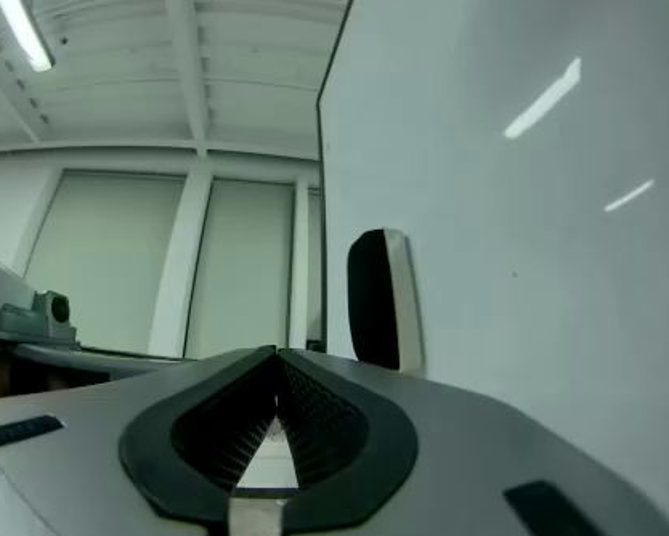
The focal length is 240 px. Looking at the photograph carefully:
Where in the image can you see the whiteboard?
(563, 185)

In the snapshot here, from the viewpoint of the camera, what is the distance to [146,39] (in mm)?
662

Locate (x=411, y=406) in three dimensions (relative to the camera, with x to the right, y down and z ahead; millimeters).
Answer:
(23, 41, 69)

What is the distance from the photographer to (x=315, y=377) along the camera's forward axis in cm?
8.6

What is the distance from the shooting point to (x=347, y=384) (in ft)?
0.264

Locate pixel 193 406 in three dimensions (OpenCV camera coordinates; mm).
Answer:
(-36, 40, 56)

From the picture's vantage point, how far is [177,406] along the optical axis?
53mm

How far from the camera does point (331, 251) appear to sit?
1.317 ft

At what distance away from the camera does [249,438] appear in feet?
0.289

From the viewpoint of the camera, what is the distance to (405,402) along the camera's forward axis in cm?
7.1

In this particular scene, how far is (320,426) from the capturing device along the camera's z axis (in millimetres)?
84
